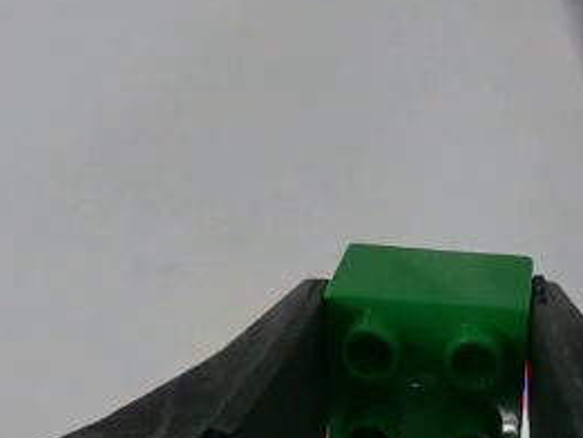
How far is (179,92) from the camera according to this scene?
43.7cm

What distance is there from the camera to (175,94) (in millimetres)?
438

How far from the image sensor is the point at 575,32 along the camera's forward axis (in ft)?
1.186

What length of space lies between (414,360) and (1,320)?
358 mm

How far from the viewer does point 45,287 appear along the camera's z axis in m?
0.448

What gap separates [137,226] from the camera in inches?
17.04

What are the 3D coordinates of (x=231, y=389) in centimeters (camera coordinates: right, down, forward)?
(-0.6, 1.9, 10.0)

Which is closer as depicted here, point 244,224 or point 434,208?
point 434,208

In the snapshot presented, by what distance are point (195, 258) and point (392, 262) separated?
0.920 ft

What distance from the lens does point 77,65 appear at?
46.5 cm

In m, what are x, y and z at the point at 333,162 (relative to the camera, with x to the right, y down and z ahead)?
(0.020, -0.026, 0.397)

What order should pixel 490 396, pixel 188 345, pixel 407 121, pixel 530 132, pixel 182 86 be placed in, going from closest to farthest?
pixel 490 396
pixel 530 132
pixel 407 121
pixel 188 345
pixel 182 86

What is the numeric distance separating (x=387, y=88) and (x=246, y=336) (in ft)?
0.943

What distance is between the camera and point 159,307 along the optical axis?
420 millimetres

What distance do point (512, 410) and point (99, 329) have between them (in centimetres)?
32.3

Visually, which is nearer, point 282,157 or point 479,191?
point 479,191

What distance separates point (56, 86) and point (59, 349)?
13.2 cm

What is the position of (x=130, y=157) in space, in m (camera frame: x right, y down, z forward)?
(-0.075, -0.030, 0.442)

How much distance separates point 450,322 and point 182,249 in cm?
30.0

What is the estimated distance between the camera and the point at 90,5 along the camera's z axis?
469 millimetres

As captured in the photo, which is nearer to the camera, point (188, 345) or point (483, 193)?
point (483, 193)

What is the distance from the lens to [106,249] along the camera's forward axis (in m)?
0.438

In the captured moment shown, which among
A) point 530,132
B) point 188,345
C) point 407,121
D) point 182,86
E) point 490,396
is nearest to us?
point 490,396
